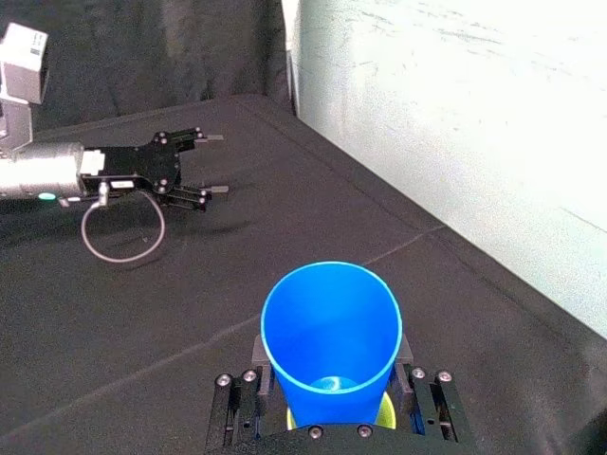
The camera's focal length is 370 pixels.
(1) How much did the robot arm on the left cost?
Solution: Can't tell from the photo.
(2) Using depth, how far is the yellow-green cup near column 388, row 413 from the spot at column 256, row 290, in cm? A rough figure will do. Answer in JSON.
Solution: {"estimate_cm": 21}
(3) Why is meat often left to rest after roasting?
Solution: Resting helps the meat keep its juices when it's cut.
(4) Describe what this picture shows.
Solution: A gripper holds a blue cup with something yellow-green beneath it, over a dark cloth-like surface with another robot arm at the left and a pale wall at the right.
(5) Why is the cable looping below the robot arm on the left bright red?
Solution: The looping cable isn't bright red; it's a greyish colour.
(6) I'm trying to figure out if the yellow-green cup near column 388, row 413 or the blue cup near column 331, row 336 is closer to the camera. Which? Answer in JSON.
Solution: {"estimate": "blue cup"}
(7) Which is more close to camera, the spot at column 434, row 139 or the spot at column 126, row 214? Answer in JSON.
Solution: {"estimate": "spot at column 126, row 214"}
